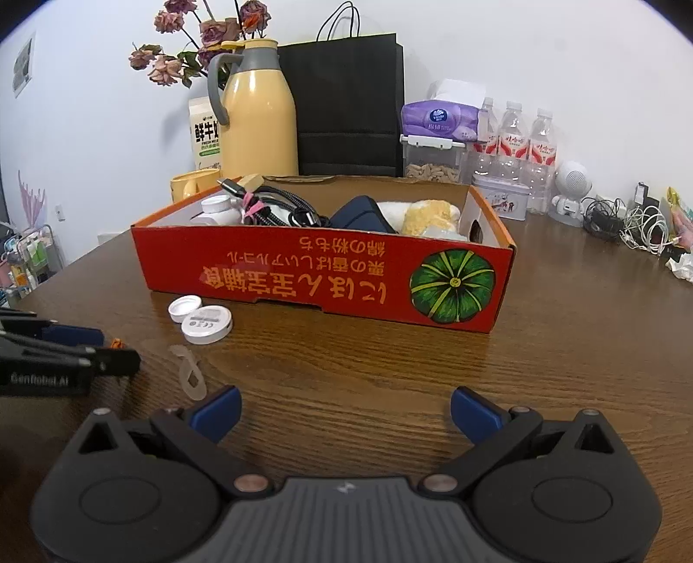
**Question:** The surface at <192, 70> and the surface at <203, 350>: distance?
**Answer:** roughly 63.2 cm

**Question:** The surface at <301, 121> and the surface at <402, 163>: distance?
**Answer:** roughly 21.5 cm

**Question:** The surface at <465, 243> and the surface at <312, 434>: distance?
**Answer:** roughly 14.5 cm

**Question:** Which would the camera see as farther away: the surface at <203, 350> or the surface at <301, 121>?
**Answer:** the surface at <301, 121>

